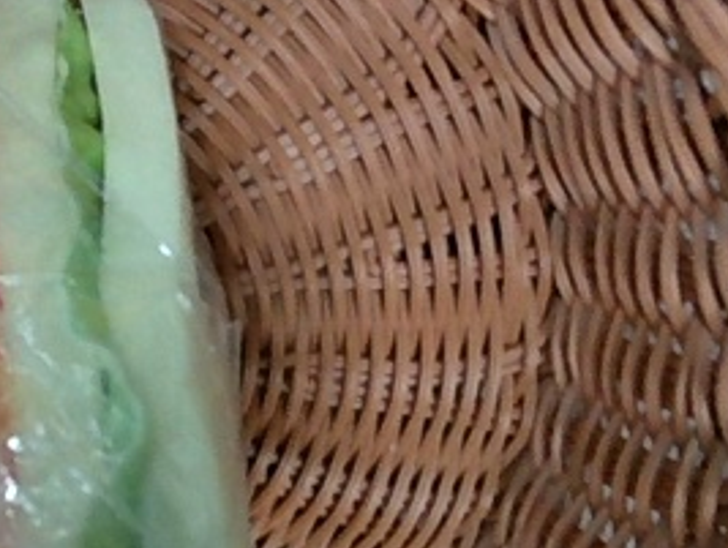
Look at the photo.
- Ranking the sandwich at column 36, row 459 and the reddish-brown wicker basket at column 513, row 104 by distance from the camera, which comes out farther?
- The reddish-brown wicker basket
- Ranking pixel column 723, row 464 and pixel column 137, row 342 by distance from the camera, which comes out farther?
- Pixel column 723, row 464
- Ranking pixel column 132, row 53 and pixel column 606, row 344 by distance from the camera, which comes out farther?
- Pixel column 606, row 344
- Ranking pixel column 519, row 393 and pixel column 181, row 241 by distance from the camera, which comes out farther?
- Pixel column 519, row 393
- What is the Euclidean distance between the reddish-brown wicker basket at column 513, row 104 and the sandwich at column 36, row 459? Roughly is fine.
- 11 centimeters
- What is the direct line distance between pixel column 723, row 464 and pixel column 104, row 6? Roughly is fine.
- 13 centimeters
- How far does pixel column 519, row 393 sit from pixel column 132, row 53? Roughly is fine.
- 10 centimeters
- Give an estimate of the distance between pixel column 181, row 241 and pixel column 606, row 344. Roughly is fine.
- 9 centimeters
